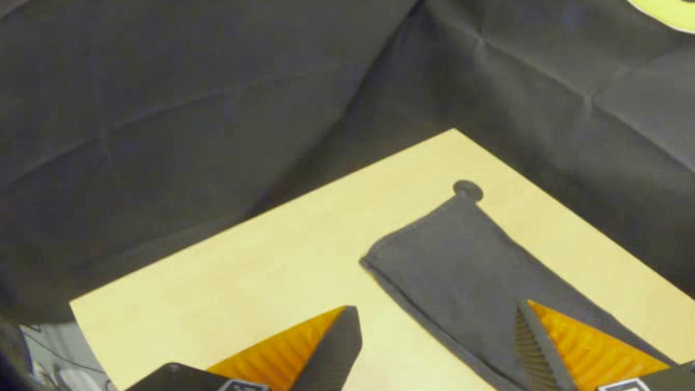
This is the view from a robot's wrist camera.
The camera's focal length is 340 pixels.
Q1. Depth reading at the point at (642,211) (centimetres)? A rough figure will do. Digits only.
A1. 57

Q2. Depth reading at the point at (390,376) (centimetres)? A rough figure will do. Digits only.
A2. 37

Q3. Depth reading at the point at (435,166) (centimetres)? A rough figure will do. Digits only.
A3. 67

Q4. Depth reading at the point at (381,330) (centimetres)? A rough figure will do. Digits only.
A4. 42

